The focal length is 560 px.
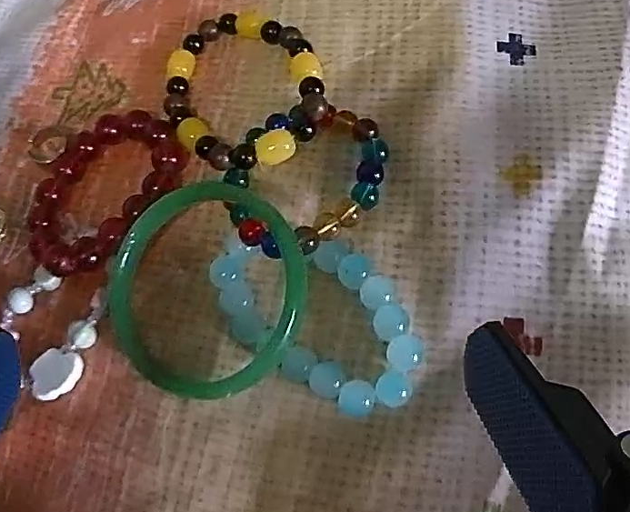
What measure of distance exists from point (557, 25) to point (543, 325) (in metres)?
0.123

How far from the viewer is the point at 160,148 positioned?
21.2cm

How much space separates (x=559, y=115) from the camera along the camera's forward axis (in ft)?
0.618

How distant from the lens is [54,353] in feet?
0.618

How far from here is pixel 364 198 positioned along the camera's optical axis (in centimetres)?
19.0

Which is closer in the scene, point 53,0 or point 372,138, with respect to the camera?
point 372,138

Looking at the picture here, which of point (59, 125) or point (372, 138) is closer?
point (372, 138)

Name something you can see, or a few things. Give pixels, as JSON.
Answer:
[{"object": "green bangle", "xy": [209, 292]}]

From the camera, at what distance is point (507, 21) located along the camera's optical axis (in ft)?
0.677

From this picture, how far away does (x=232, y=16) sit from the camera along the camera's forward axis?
22.9 cm

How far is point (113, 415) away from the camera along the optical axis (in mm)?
182

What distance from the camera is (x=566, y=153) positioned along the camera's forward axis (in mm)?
184

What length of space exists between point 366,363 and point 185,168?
0.102m

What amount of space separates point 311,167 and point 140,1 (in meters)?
0.139

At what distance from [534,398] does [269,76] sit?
0.173 metres

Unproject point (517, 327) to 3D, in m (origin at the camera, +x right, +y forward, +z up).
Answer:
(0.065, 0.170, -0.024)

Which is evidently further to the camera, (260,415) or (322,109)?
(322,109)

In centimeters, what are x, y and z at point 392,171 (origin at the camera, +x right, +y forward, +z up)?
(2.8, 19.6, 3.0)
